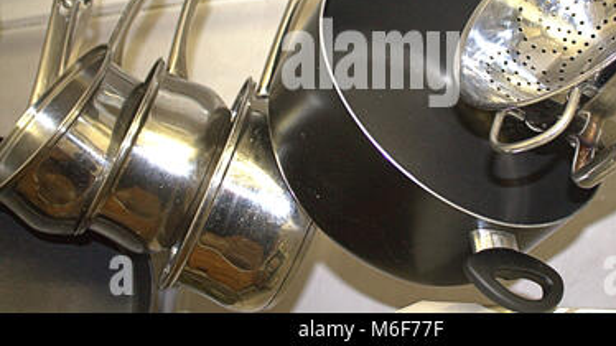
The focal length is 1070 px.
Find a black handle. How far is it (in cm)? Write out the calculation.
Position in the image: (514, 271)
Opposite edges: (466, 262), (562, 295)
Size in the image = √((562 − 466)² + (295 − 262)²) = 102 px
Real size ≈ 7.5 cm
Depth = focal length × real size ÷ size in the image = 1070 × 7.5 ÷ 102 = 78.7 cm
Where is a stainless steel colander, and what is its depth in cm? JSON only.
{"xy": [575, 4], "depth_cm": 90.3}
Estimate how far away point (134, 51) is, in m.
1.313
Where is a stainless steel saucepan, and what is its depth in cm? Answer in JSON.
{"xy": [251, 193], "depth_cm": 93.9}
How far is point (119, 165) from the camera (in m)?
0.925
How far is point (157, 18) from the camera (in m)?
1.316
